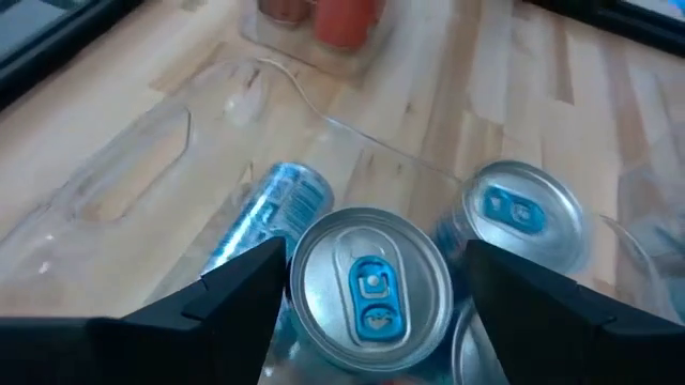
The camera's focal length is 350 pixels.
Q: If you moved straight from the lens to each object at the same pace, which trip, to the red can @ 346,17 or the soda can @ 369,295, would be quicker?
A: The soda can
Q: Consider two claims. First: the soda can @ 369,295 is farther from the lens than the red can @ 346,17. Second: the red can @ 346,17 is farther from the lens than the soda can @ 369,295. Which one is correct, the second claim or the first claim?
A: The second claim
